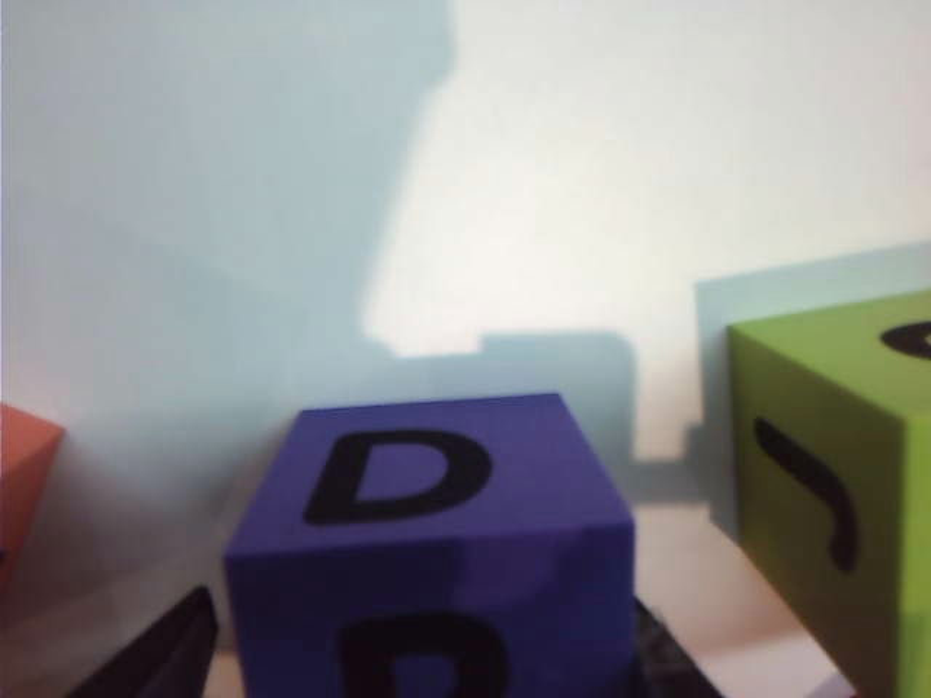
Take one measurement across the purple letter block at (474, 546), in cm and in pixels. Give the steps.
Real size: about 5.0 cm
Edges: (230, 546), (633, 546)
Apparent size = 633 - 230 = 403 px
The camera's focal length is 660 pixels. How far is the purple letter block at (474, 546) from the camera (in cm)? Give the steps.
Distance = focal length * real size / apparent size = 660 * 5.0 / 403 = 8.2 cm
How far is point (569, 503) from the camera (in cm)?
8.7
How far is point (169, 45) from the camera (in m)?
0.108
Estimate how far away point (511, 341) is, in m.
0.126
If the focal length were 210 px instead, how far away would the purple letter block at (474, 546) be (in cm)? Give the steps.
Distance = focal length * real size / apparent size = 210 * 5.0 / 403 = 2.6 cm
